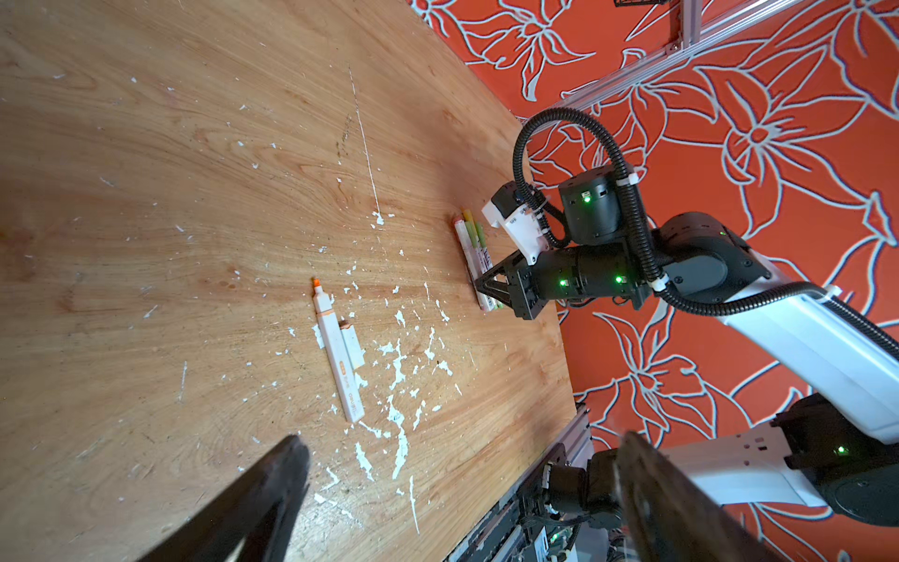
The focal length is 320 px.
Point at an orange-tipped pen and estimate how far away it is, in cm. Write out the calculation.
Pixel: (335, 355)
Endpoints: (314, 277), (358, 420)
Size in pixels = sqrt((358 - 314)^2 + (420 - 277)^2) = 150 px
Actual size: about 12.3 cm
Depth = focal length * actual size / size in pixels = 320 * 12.3 / 150 = 26.2 cm
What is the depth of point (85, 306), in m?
0.170
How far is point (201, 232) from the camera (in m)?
0.219
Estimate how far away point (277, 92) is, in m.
0.288
